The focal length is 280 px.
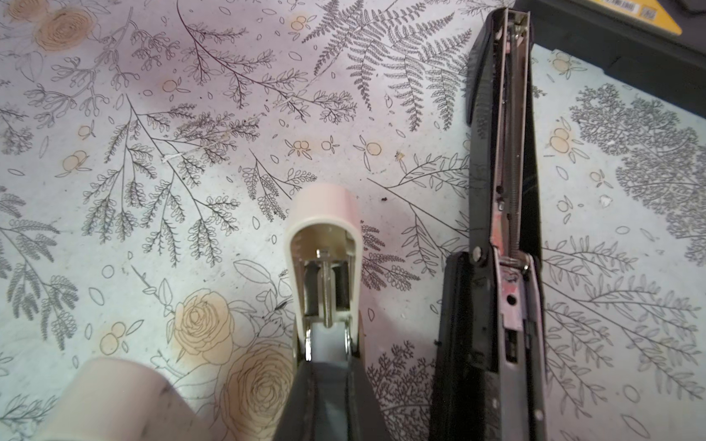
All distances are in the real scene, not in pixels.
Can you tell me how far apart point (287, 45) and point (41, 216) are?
0.171 m

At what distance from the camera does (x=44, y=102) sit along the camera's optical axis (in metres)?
0.159

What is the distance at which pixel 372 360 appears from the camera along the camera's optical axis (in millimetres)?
126

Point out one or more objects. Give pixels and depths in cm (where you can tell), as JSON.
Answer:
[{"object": "opened black stapler", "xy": [503, 192], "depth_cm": 12.9}, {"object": "small beige stapler", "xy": [323, 235]}]

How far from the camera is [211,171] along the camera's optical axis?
0.151 m

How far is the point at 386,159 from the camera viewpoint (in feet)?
0.529

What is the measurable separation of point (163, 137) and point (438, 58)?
0.180 m

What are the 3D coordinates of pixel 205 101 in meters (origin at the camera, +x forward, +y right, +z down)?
(0.166, -0.092, -0.069)

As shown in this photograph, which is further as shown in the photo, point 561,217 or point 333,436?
point 561,217

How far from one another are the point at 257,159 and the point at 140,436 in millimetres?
124

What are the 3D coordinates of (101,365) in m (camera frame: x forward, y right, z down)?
(0.061, -0.059, 0.032)

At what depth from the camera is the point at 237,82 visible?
0.567 ft

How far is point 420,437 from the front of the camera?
0.118 meters

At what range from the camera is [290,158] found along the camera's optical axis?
15.7 cm

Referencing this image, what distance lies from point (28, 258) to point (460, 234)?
220 mm

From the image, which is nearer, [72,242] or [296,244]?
[296,244]

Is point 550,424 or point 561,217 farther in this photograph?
point 561,217

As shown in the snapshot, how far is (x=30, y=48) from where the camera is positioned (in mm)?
171
